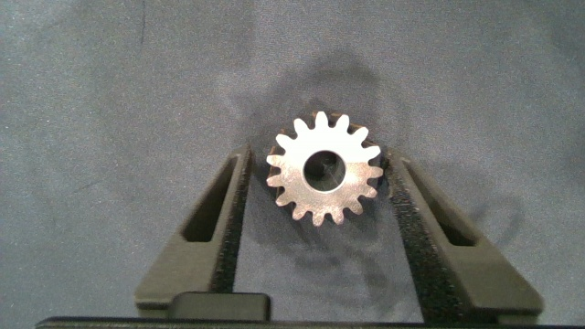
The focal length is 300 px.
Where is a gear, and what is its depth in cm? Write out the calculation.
Pixel: (322, 196)
Opposite edges: (283, 134), (358, 196)
Size in pixels = √((358 - 283)² + (196 - 134)²) = 97 px
Physical size ≈ 3.7 cm
Distance from the camera = focal length × physical size / size in pixels = 300 × 3.7 / 97 = 11.4 cm
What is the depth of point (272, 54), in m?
0.12
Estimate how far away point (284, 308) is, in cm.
14.3
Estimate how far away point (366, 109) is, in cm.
12.3
